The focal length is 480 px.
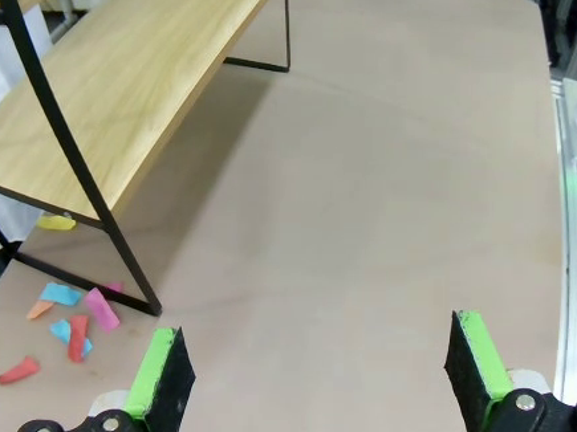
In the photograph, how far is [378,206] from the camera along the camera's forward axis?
0.53m

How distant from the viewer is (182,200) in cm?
54.4

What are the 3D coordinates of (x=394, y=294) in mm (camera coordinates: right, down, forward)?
(105, 79, 465)

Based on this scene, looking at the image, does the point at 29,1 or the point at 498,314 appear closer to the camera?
the point at 29,1

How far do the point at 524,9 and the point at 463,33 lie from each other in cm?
19.2

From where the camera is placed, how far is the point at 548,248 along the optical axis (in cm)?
48.6

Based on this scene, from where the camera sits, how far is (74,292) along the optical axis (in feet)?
1.56

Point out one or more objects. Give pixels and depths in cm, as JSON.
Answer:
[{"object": "shelf", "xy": [121, 60], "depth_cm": 44.3}]

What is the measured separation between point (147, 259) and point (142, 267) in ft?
0.04

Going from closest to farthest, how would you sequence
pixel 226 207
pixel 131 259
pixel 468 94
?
pixel 131 259 < pixel 226 207 < pixel 468 94

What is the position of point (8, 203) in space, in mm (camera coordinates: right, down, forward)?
(-439, -15, 669)

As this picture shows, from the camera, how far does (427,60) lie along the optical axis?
687mm

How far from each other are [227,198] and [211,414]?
243 millimetres

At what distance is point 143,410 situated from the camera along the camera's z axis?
10.5cm

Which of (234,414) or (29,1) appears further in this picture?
(234,414)

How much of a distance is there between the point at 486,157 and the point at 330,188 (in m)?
0.20

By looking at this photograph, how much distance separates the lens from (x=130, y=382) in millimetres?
418

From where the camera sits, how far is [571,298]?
59.9cm
